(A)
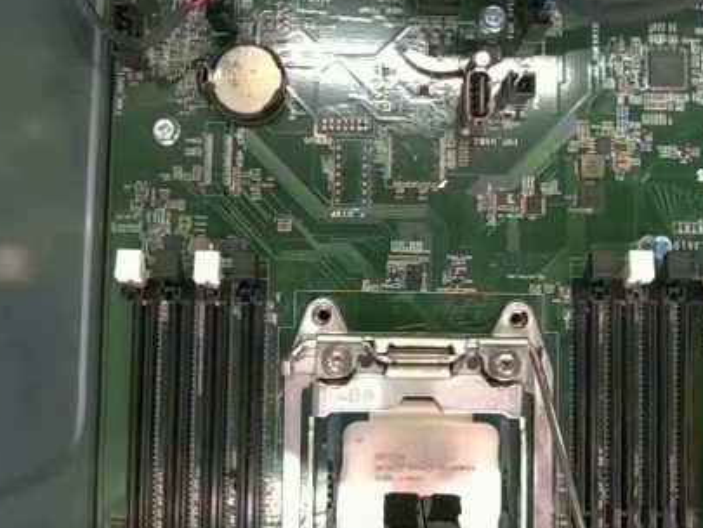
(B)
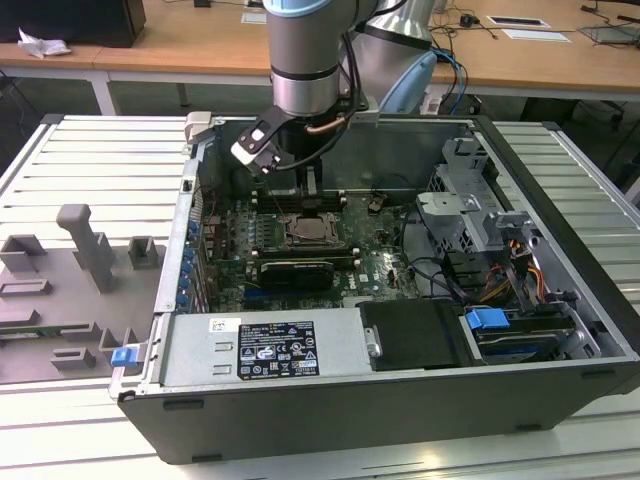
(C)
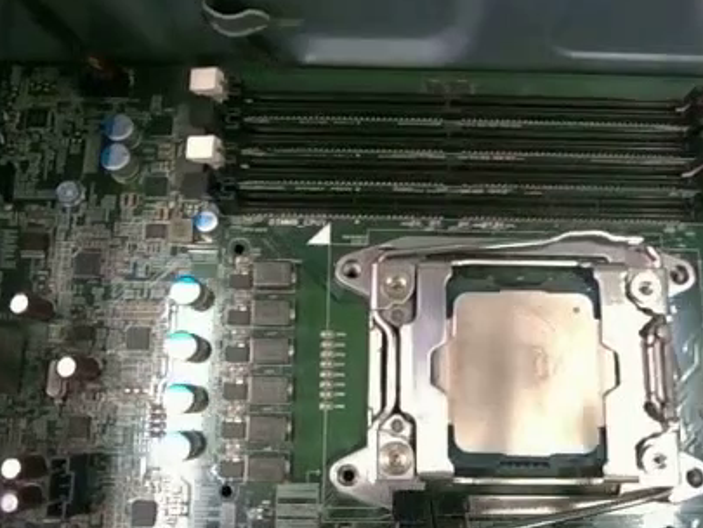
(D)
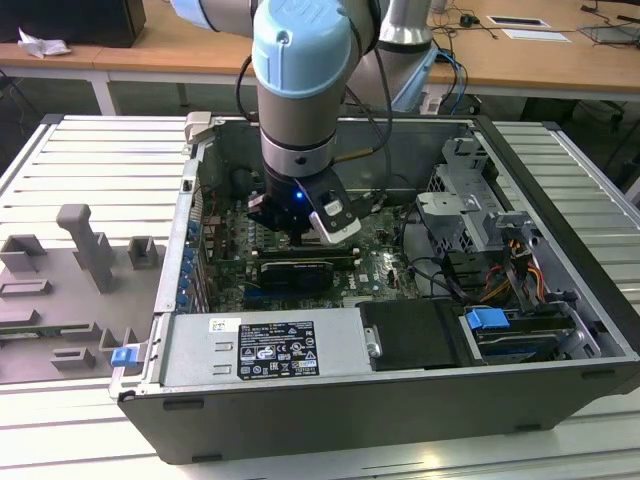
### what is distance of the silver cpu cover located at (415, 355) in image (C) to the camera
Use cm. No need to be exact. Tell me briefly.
It's about 19 centimeters away.

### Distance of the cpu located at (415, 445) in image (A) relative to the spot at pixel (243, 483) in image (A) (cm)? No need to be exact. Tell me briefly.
Roughly 5 centimeters.

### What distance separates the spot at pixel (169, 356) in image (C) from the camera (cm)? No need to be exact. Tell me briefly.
The depth is 19 centimeters.

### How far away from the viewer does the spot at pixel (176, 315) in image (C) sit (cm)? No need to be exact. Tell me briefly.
19 centimeters, roughly.

